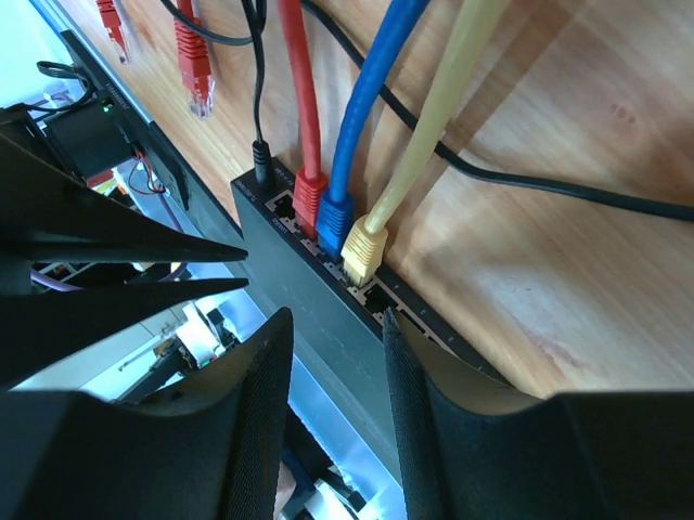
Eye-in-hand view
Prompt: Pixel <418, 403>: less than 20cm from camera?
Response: Yep

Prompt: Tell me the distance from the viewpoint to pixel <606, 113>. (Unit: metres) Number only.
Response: 0.073

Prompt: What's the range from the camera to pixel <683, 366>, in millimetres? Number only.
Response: 90

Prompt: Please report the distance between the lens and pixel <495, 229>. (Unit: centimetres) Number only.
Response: 11.2

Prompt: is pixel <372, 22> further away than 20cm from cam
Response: Nope

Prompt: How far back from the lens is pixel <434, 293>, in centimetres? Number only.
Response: 15.6

